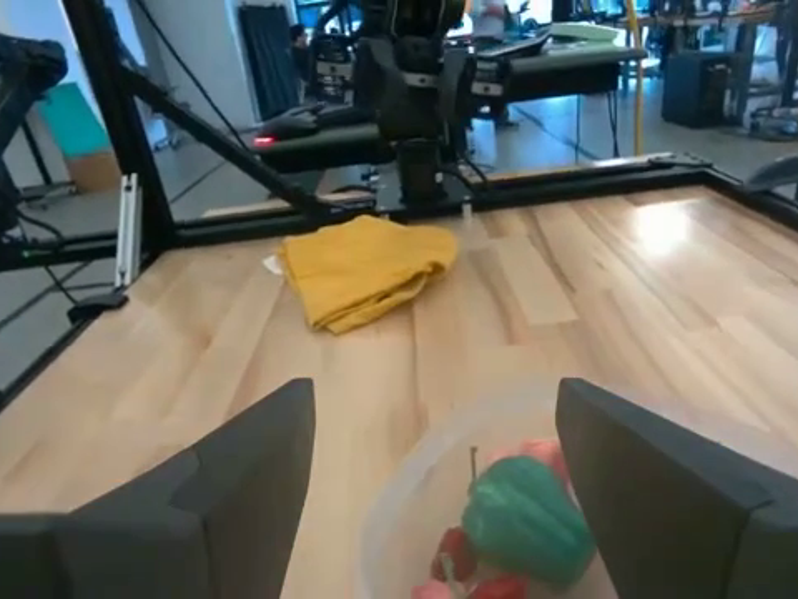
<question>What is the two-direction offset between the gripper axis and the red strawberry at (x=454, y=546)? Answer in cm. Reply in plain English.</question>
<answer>The alignment correction needed for the red strawberry at (x=454, y=546) in the gripper's own frame is 1.6 centimetres to the right and 12.7 centimetres down.</answer>
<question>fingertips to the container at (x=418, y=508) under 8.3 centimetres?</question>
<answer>no</answer>
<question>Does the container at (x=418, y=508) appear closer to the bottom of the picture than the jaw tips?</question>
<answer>Yes.</answer>
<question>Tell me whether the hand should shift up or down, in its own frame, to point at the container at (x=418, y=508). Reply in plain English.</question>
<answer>In the end effector's frame, the vertical direction toward the container at (x=418, y=508) is down.</answer>
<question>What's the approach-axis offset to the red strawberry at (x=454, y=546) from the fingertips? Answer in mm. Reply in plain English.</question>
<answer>To be level with the red strawberry at (x=454, y=546), the gripper must still advance 88 millimetres.</answer>
